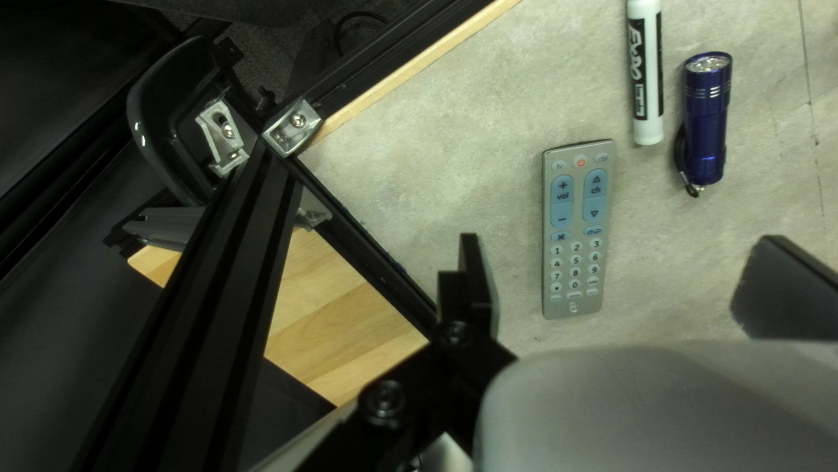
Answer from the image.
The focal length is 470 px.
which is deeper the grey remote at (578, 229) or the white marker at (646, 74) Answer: the grey remote
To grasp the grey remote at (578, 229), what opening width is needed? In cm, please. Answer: 4.8 cm
